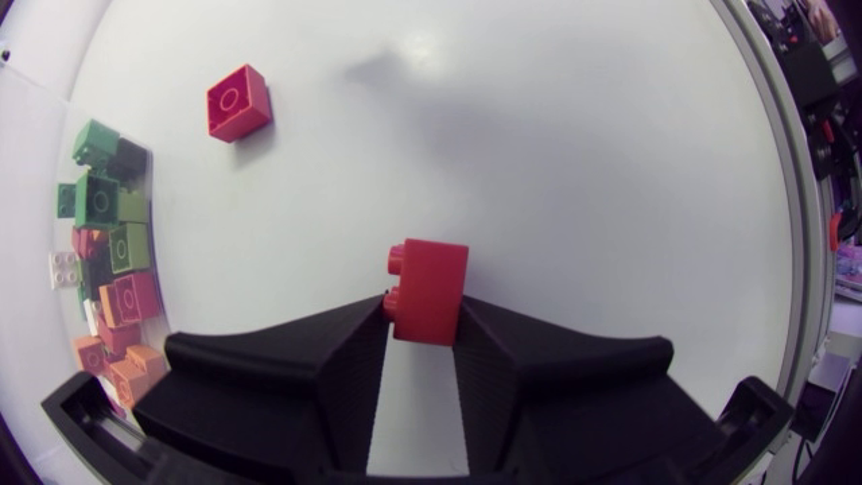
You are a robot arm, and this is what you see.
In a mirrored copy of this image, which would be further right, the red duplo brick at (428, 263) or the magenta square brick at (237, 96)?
the magenta square brick

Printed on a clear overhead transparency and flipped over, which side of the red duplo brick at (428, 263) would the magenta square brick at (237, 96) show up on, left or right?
right

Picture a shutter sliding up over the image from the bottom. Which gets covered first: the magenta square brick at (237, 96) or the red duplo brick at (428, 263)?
the red duplo brick

